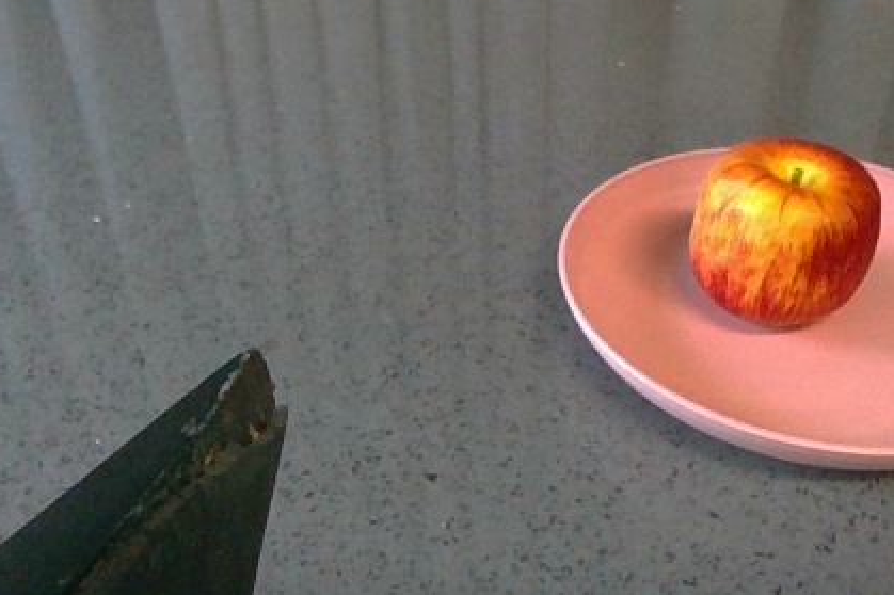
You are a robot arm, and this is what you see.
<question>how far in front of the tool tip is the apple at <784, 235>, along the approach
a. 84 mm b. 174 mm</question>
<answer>b</answer>
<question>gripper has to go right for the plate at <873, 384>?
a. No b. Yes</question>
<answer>b</answer>
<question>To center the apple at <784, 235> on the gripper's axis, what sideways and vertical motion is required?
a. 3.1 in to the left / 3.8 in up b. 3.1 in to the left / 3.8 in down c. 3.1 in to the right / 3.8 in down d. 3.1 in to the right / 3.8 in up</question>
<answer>c</answer>
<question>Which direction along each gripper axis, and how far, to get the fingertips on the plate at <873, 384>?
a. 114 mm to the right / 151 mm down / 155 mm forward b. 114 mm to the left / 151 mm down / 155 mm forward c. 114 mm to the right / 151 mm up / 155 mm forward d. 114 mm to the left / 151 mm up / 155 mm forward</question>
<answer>a</answer>
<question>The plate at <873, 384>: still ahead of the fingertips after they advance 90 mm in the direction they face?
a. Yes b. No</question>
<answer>a</answer>
